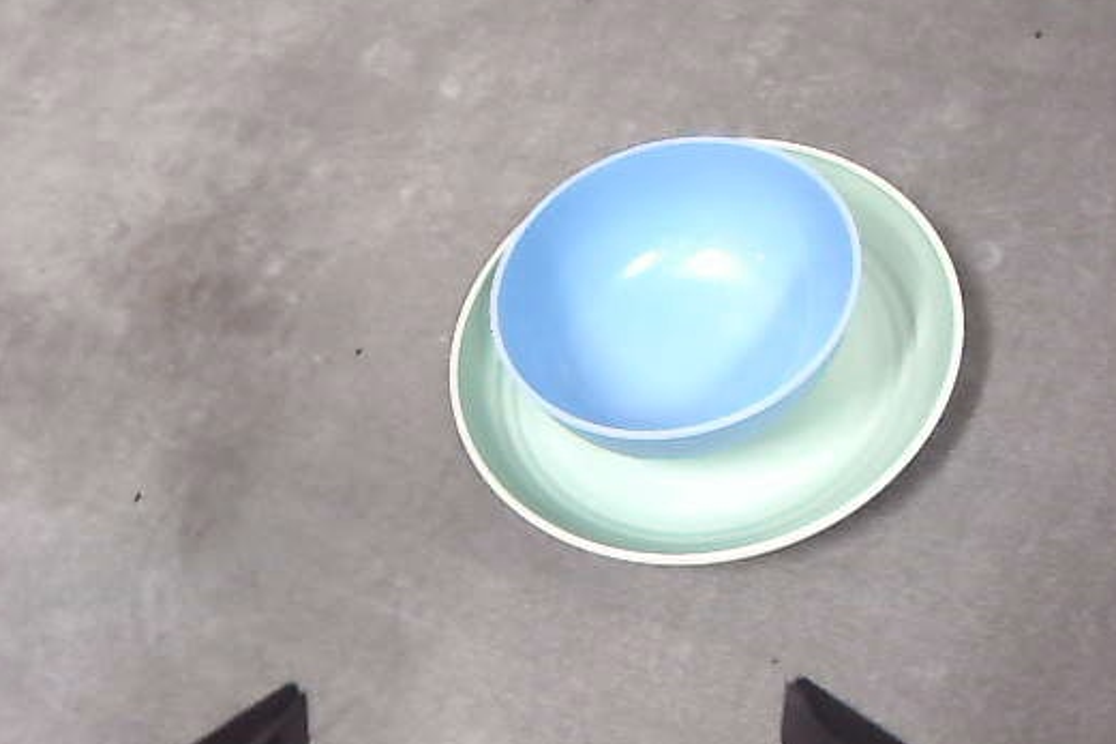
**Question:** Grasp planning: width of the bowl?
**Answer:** ~13.2 centimetres

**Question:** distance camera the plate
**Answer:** ~37.1 centimetres

